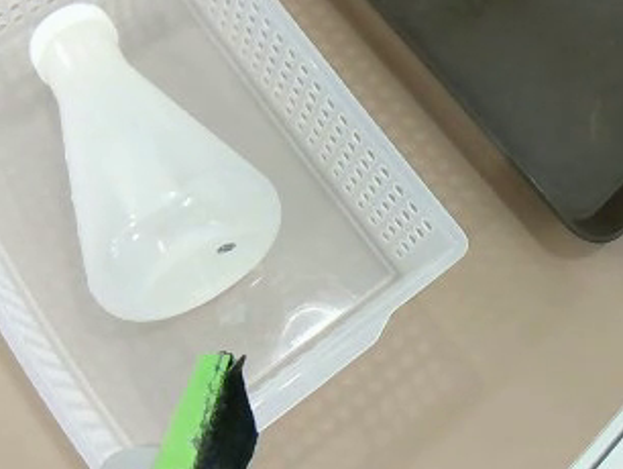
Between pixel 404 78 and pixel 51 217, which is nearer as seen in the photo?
pixel 51 217

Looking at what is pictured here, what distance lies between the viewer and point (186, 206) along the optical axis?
332 mm

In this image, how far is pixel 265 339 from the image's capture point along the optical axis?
413 millimetres

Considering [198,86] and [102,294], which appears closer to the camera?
[102,294]

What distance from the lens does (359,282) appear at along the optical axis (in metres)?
0.432

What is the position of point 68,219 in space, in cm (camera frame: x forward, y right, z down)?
(41.1, -14.0, -0.6)

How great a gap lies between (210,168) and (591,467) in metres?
0.408

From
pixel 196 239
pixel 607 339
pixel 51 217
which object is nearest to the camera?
pixel 196 239

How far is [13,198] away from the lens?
16.06 inches

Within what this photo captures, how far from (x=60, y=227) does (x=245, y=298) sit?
114mm

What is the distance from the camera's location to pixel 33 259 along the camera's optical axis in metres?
0.402

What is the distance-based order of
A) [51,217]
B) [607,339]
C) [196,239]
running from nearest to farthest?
1. [196,239]
2. [51,217]
3. [607,339]

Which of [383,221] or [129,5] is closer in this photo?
[383,221]

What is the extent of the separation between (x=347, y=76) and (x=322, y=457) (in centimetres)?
23.6

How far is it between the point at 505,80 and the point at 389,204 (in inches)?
5.97

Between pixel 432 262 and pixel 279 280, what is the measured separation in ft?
0.332

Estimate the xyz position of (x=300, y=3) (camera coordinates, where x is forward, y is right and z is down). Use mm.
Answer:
(476, -10, -153)

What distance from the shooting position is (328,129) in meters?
0.407

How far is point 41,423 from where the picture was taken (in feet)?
1.248

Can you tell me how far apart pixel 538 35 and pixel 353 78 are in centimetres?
14.4

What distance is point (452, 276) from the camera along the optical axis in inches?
17.34

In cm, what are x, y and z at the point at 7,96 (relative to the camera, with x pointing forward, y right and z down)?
(42.3, -18.9, -7.9)

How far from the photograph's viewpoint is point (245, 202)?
350mm
